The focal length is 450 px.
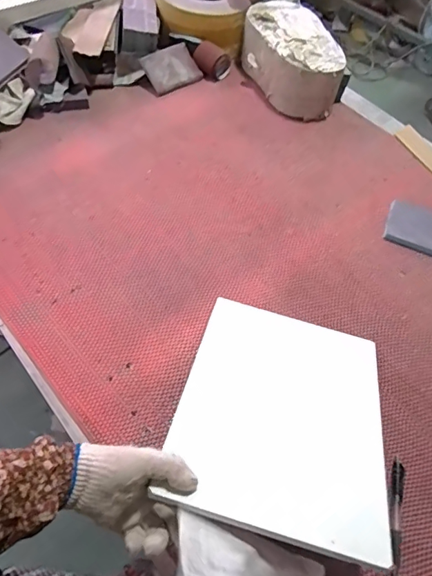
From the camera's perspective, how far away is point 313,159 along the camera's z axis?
0.906m

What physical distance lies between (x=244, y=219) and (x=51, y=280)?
34.6 cm

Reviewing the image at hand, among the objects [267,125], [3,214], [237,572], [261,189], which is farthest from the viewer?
[267,125]

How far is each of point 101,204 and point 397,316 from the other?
0.541m

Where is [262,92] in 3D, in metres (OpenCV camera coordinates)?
(0.104, -0.436, 1.007)

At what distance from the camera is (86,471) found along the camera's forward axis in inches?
17.72

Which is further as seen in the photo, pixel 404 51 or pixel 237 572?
pixel 404 51

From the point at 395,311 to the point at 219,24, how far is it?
746 millimetres

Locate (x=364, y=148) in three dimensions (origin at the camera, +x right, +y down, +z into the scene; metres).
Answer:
(0.305, -0.288, 0.928)

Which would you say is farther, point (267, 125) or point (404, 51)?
point (404, 51)

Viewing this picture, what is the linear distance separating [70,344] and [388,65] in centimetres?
220.6

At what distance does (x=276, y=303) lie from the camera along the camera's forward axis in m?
0.732

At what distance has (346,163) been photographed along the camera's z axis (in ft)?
2.969

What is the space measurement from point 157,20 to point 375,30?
1.618 meters

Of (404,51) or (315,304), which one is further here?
(404,51)

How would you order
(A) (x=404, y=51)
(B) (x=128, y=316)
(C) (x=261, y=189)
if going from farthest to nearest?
(A) (x=404, y=51)
(C) (x=261, y=189)
(B) (x=128, y=316)

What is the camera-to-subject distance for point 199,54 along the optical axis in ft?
3.315

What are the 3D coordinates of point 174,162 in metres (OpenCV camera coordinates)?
(-0.081, -0.242, 0.870)

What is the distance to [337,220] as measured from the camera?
2.695 feet

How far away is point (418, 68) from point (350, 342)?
1.973 m

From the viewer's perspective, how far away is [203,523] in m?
0.457

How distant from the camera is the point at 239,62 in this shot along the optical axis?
108.2cm

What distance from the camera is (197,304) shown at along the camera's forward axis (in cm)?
71.7
